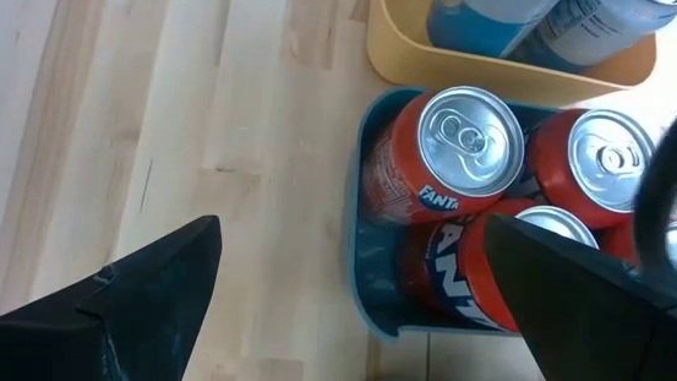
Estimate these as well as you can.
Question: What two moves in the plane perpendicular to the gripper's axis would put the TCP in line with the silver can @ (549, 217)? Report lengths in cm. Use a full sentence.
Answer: Aligning the claw with the silver can @ (549, 217) in the end effector's frame takes 9.3 centimeters right and 3.0 centimeters down.

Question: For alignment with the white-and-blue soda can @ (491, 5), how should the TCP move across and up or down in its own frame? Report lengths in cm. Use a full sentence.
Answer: The in-plane displacement from the gripper axis to the white-and-blue soda can @ (491, 5) amounts to 8.4 centimeters right and 6.4 centimeters up.

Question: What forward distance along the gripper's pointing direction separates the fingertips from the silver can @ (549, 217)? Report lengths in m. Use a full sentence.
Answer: Measured along the approach axis, the fingertips are short of the silver can @ (549, 217) by 0.069 meters.

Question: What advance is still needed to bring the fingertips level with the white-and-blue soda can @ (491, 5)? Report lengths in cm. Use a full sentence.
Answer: The approach depth from the fingertips to the white-and-blue soda can @ (491, 5) is about 14.9 centimeters.

